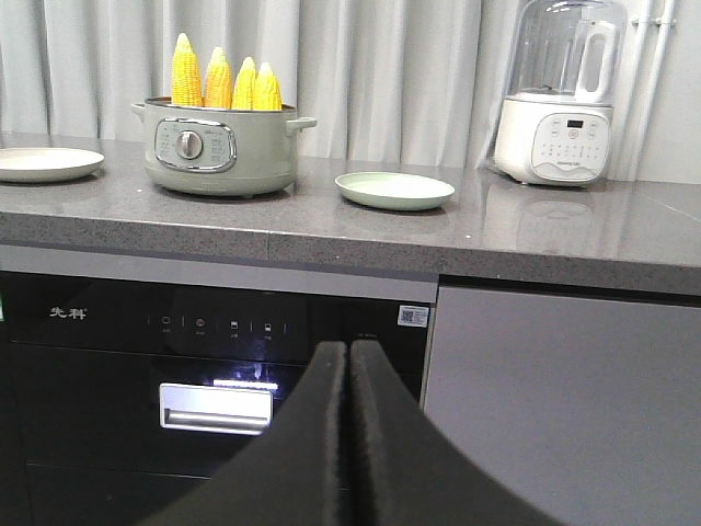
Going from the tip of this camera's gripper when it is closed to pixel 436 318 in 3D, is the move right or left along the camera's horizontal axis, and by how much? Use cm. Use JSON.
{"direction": "right", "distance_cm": 11.9}

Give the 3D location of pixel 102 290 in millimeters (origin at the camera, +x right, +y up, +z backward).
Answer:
(-342, -61, -757)

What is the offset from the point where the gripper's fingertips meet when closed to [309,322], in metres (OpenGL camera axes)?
(-0.057, -0.077, -0.642)

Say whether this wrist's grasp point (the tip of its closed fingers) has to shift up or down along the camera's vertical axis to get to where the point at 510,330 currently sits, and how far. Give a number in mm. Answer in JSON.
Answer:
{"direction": "down", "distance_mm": 85}

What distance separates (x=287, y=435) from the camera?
7.9cm

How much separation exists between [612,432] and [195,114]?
29.72 inches

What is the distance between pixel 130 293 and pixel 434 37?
0.871 m

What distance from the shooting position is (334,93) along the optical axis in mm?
1272

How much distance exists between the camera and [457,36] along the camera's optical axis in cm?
121.4

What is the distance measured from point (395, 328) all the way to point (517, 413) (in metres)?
0.221

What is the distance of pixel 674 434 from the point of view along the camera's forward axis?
0.790 metres

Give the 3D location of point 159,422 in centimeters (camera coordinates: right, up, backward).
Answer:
(-28.6, -26.5, -82.4)

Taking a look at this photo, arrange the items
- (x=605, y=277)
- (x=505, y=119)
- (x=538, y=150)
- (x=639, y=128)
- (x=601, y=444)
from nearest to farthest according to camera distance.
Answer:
(x=605, y=277) < (x=601, y=444) < (x=538, y=150) < (x=505, y=119) < (x=639, y=128)

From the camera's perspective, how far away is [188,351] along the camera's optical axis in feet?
2.570

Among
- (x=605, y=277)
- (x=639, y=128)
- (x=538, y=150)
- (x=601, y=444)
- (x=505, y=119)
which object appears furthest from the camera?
(x=639, y=128)

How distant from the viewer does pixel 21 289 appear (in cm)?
76.1

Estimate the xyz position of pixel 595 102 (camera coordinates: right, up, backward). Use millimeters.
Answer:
(486, 286, -1088)

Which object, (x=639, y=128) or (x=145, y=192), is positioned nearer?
(x=145, y=192)

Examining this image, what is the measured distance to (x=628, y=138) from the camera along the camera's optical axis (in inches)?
50.35

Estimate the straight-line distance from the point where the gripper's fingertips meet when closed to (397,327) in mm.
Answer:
648

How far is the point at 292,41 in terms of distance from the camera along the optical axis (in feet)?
4.045

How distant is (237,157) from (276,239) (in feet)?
0.554

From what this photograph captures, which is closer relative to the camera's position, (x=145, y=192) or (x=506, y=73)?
(x=145, y=192)

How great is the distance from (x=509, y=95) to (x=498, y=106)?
0.067 metres

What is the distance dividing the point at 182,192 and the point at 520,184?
2.288 ft

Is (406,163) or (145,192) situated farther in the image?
(406,163)

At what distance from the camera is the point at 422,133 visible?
1.305 m
